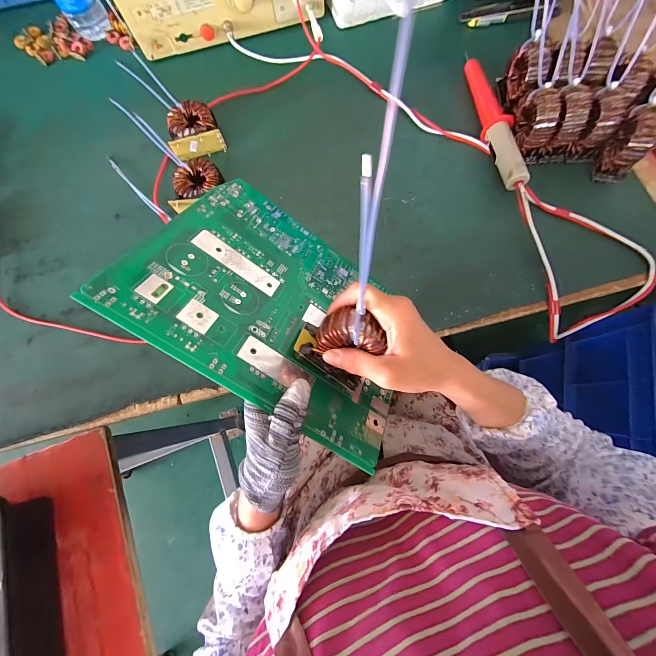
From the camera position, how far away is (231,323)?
10.55 inches

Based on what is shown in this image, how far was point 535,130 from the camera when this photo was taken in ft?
1.31

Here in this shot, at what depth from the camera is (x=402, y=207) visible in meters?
0.44

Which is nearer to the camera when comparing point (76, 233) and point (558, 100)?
point (558, 100)

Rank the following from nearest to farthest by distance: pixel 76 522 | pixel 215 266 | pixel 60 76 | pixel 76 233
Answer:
pixel 215 266
pixel 76 522
pixel 76 233
pixel 60 76

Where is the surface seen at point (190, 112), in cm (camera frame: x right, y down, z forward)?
(-20.8, -32.6, 45.5)

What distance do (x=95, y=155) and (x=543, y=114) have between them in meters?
0.66

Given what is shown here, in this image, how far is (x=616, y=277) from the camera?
16.14 inches

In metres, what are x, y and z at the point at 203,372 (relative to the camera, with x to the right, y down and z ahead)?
(-0.098, 0.035, 0.237)

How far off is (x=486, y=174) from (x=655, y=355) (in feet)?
1.24

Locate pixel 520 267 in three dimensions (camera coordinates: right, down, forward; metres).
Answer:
(0.264, -0.083, 0.414)

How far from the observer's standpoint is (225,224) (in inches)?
12.37

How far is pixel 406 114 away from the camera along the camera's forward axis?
47.1cm

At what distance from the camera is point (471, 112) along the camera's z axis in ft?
1.52

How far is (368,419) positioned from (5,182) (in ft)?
2.17

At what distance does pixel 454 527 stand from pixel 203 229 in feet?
1.10

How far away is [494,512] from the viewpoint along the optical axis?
221 millimetres

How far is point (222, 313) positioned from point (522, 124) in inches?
18.94

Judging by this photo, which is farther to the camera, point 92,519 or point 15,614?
point 92,519

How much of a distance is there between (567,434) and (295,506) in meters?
0.36

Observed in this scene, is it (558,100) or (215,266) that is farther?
(558,100)

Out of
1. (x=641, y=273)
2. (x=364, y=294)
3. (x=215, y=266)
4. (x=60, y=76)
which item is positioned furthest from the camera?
(x=60, y=76)

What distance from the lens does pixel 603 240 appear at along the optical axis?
40.9cm
